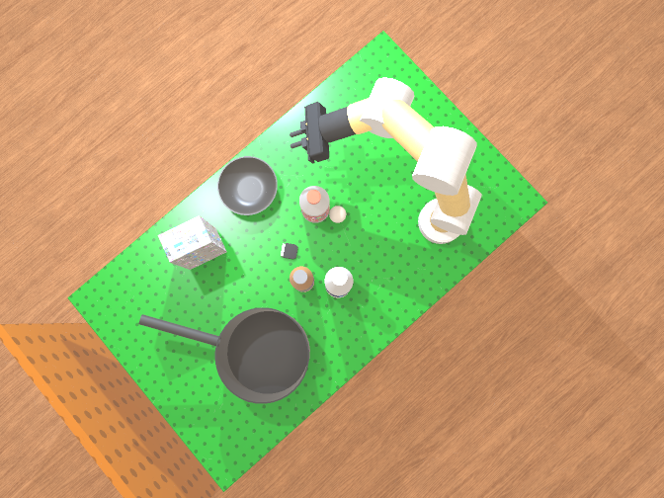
Need the farther of the spot at (540, 383) and the bowl near (247, 185) from the camera.
Answer:
spot at (540, 383)
How far away does the pot near (253, 353) sit from the point where this was shot, in metres?
Answer:
1.29
Quick one: depth of the bottle near (301, 279), in metres?
Answer:
1.18
Which is nearer to the camera, would you say: the spot at (481, 215) or the box near (192, 243)?
Answer:
box near (192, 243)
what is distance of the spot at (13, 378) to the camera
Use metres.
Answer:
1.91
does the spot at (193, 226) exceed 0.7 meters in distance from the camera
Yes or no?
Answer:
yes
What depth would a depth sensor at the camera report for the spot at (42, 226), in metres?
Answer:
1.98
Compute the norm of the vector from the spot at (540, 383) to the spot at (193, 226). Use metres.
Answer:
1.34
